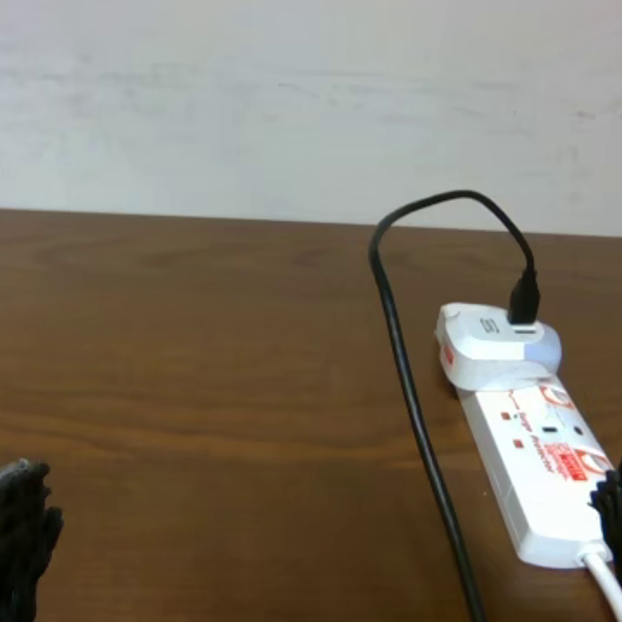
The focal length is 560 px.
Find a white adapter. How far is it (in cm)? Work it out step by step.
Pixel: (545, 456)
Endpoints: (484, 307), (585, 562)
Span in the image = sqrt((585 - 484)**2 + (562 - 307)**2) = 274 px
True span ~ 15.4 cm
Distance = focal length * true span / span in the image = 560 * 15.4 / 274 = 31.5 cm
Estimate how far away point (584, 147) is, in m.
0.592
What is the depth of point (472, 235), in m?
0.598
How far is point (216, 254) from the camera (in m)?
0.539
